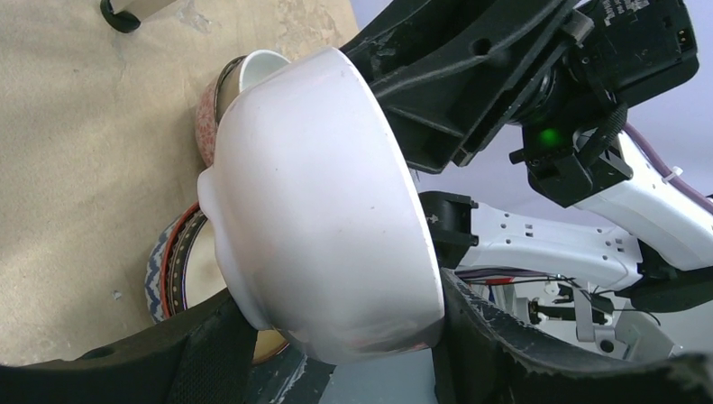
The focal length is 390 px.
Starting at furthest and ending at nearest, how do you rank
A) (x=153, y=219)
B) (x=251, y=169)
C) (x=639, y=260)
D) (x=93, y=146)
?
(x=639, y=260), (x=153, y=219), (x=93, y=146), (x=251, y=169)

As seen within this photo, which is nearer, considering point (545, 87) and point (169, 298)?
point (169, 298)

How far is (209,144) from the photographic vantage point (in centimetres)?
26.9

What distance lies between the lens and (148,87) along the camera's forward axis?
0.931ft

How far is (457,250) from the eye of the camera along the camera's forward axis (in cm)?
41.3

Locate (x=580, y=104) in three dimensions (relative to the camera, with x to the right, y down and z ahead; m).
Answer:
(0.149, -0.065, 0.252)

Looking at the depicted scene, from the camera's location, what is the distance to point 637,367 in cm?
3.9

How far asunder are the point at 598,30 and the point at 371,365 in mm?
434

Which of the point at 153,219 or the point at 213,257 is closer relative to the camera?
the point at 213,257

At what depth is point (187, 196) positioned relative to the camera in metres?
0.30

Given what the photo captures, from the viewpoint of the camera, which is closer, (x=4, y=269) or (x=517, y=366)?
(x=517, y=366)

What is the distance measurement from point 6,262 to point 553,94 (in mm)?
324

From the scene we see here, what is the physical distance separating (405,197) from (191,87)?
284mm

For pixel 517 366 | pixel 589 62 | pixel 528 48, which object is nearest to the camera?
pixel 517 366

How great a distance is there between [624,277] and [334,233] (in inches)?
17.16

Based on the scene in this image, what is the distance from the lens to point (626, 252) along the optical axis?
16.11 inches

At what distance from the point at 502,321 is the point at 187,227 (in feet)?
0.61

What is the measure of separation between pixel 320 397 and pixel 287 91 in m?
0.37

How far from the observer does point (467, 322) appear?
0.09m

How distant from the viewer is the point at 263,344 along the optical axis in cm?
25.6

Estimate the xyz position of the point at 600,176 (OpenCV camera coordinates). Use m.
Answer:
(0.183, -0.019, 0.282)

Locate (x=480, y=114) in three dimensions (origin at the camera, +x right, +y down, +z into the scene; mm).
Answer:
(59, -41, 181)

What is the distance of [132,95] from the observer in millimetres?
273
